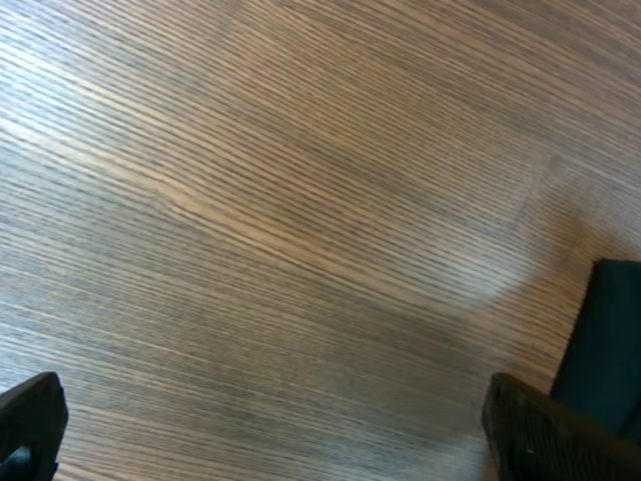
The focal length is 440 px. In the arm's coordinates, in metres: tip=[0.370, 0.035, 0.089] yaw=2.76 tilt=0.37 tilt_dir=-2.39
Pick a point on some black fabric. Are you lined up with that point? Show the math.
Black fabric: at (629, 381)
Where the gripper would land: (239, 289)
Offset right in the picture ≈ 0.209 m
Offset up in the picture ≈ -0.056 m
Picture right, in the arm's axes = (cos(yaw), sin(yaw)) = (cos(2.76), sin(2.76)) = (-0.928, 0.372)
Picture up, in the arm's axes = (-sin(yaw), cos(yaw)) = (-0.372, -0.928)
Move = offset right · picture right + offset up · picture up = 0.209 · (-0.928, 0.372) + (-0.056) · (-0.372, -0.928) = (-0.173, 0.130) m
Target = tip + move = (0.370, 0.035) + (-0.173, 0.130) = (0.197, 0.165) m
Length of the move = √((-0.173)² + 0.130²) = 0.216 m
Lined up (within 0.02 m)? 0.216 ≥ 0.02, so no
